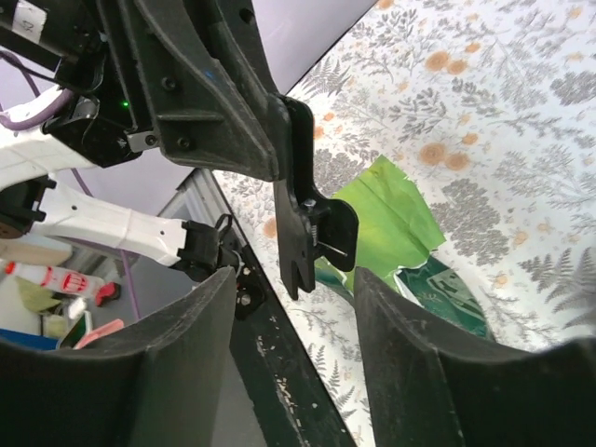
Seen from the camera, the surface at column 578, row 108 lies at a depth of 0.463 m.
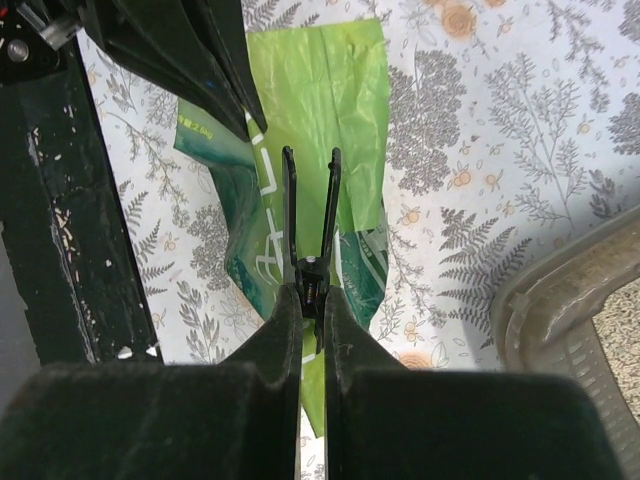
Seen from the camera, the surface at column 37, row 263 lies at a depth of 0.385 m.
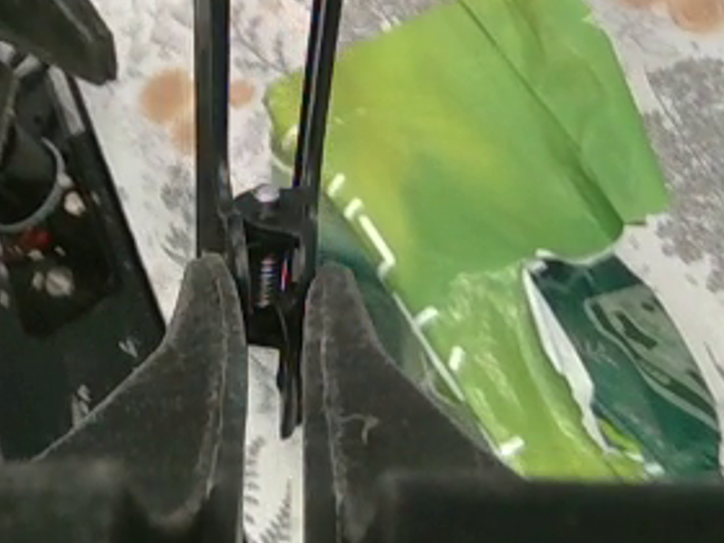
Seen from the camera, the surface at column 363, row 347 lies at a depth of 0.111 m.
